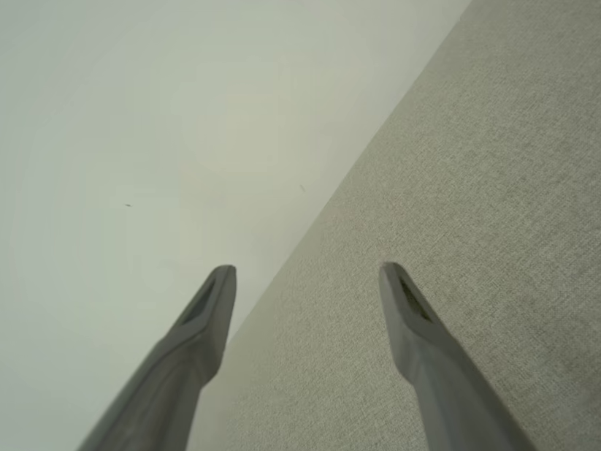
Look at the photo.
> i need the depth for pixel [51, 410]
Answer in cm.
about 90.2 centimetres
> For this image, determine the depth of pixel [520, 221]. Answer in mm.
about 182 millimetres
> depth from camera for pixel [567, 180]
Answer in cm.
about 17.0 centimetres
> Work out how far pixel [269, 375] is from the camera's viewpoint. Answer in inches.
about 13.8 inches
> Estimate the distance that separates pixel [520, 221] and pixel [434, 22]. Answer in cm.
about 46.1 centimetres
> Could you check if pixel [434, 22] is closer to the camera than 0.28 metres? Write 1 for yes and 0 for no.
0
